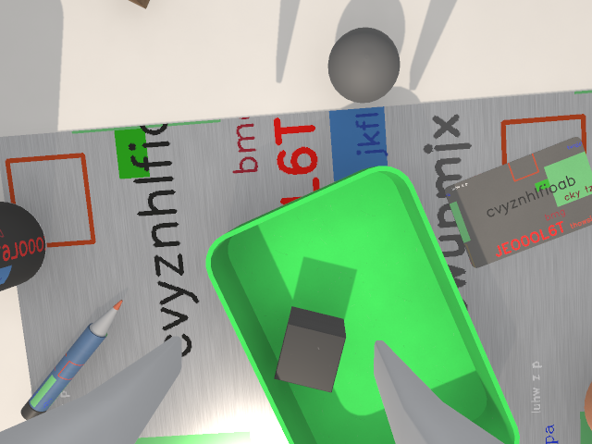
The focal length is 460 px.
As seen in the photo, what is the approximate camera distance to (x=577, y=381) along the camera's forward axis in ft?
0.938

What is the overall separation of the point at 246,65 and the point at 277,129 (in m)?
0.043

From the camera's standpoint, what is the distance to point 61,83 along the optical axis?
0.288 meters

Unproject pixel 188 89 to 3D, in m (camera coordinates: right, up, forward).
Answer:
(-0.065, 0.080, 0.283)

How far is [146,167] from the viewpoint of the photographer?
28.9cm

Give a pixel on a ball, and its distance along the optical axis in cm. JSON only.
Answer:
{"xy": [363, 65], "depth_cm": 23.7}

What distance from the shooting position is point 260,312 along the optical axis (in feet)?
0.953

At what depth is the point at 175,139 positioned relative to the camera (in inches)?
11.25

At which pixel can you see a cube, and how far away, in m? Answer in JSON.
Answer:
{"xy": [311, 350], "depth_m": 0.256}

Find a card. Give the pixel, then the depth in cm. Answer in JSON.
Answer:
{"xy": [525, 203], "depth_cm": 27.6}

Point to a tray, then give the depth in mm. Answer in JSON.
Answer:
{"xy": [365, 283], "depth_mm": 285}

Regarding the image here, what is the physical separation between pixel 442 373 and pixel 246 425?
0.428 feet

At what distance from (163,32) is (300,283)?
0.173 meters

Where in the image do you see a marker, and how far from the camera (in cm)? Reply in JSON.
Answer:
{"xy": [69, 364], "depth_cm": 29.1}

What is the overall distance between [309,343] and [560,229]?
0.549 ft

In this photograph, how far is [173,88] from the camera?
0.284 m

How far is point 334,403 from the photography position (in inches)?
11.56

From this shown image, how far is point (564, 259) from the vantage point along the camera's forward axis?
0.914 ft

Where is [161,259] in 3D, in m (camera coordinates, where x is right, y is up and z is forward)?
(-0.084, -0.024, 0.294)
